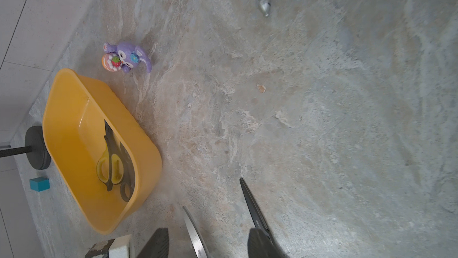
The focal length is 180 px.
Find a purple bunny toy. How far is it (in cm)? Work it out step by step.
Position in the image: (130, 53)
Edges: (126, 42), (126, 72)
Size in the image = 72 − 42 = 30 px
True size ≈ 4.9 cm
Distance = focal length × true size ÷ size in the image = 180 × 4.9 ÷ 30 = 29.4 cm
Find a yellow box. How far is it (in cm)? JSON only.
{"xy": [84, 104], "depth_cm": 36.6}
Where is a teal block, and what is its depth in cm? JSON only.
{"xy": [39, 184], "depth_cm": 49.9}
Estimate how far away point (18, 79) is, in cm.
41.8
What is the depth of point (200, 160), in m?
0.268
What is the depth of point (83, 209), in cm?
30.6
